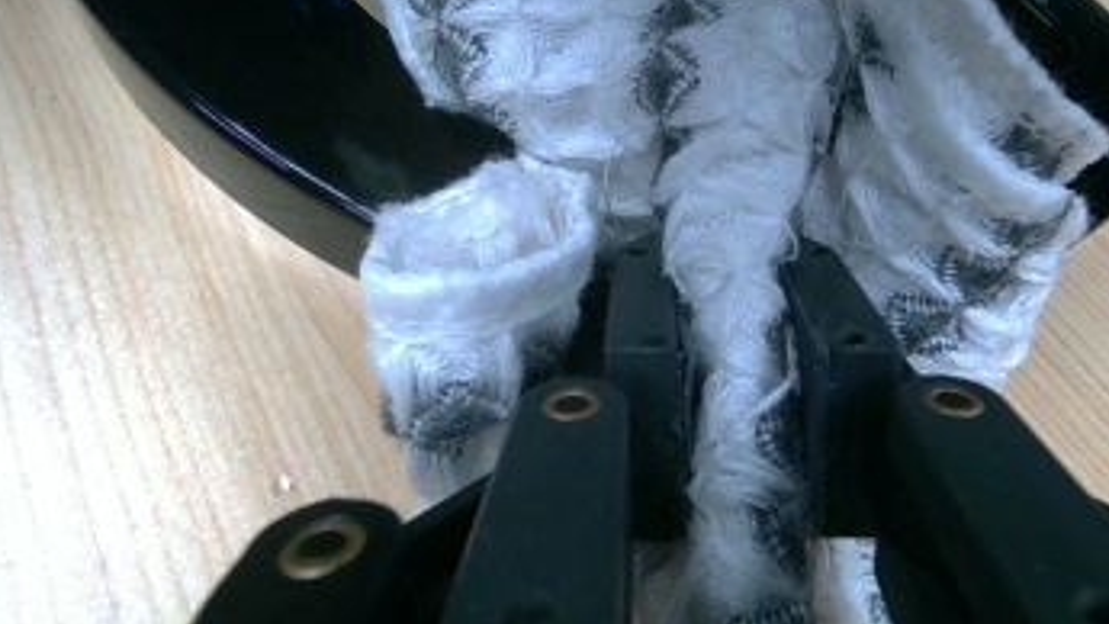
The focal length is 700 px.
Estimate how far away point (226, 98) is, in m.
0.083
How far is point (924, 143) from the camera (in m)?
0.093
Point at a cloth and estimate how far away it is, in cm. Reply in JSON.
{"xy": [712, 20], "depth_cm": 9.3}
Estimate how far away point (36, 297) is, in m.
0.102
